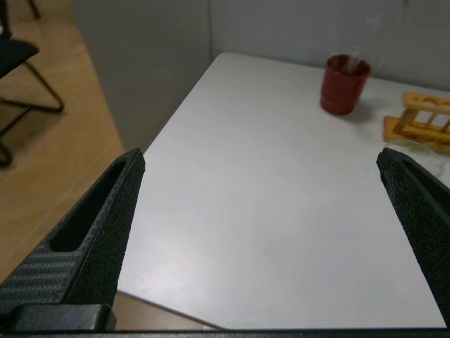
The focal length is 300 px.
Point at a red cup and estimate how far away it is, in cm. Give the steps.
Position in the image: (343, 85)
Endpoints: (323, 79), (361, 91)
Apparent span = sqrt((361 - 323)**2 + (91 - 79)**2) = 40 px
True span ~ 7.3 cm
Distance = focal length * true span / apparent span = 300 * 7.3 / 40 = 54.8 cm
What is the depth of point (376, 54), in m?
0.66
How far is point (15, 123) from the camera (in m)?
1.77
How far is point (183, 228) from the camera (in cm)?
41.5
